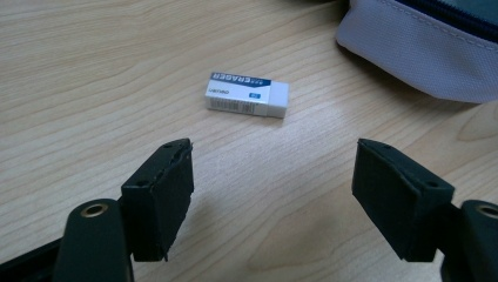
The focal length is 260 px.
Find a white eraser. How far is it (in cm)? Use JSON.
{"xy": [241, 94], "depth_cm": 13.2}
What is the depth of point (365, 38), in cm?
14.4
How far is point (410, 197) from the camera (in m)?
0.066
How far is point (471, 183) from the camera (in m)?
0.125
